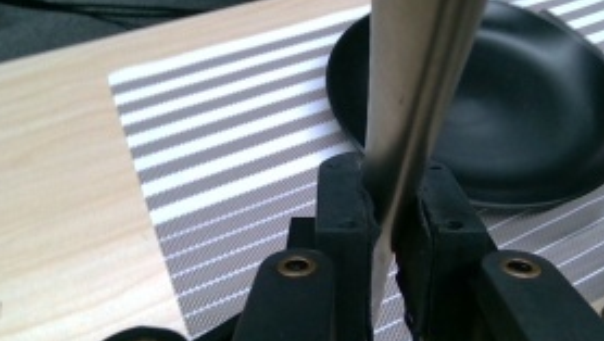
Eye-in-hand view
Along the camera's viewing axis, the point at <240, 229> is 11.3 inches out.
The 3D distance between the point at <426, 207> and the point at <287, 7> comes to 14.7 inches.
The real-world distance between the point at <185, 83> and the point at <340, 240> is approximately 12.4 inches.
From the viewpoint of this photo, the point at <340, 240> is 3.1 inches away.
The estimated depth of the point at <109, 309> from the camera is 10.3 inches.
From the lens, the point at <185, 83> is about 14.5 inches away.
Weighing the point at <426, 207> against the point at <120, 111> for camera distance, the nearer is the point at <426, 207>.
